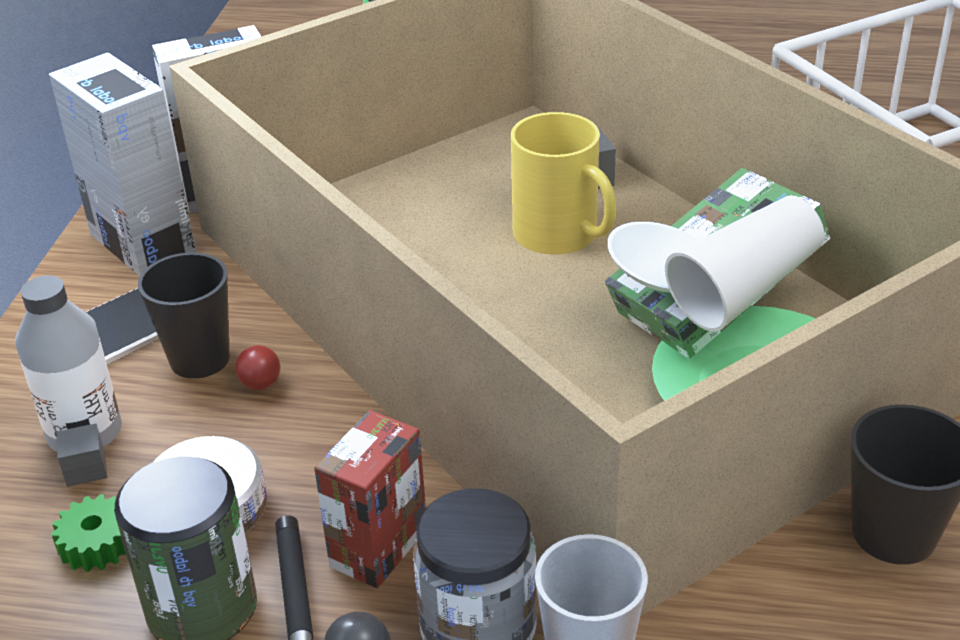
the cup near (191, 322) grasp width:
6 cm.
the can near (187, 549) z-depth:
79 cm.
real distance the can near (187, 549) to the gear near (88, 534):
15 cm.
camera range to the cup near (191, 322):
102 cm.
true length of the cup near (191, 322):
10 cm.
the gear near (88, 534) range from camera:
91 cm.
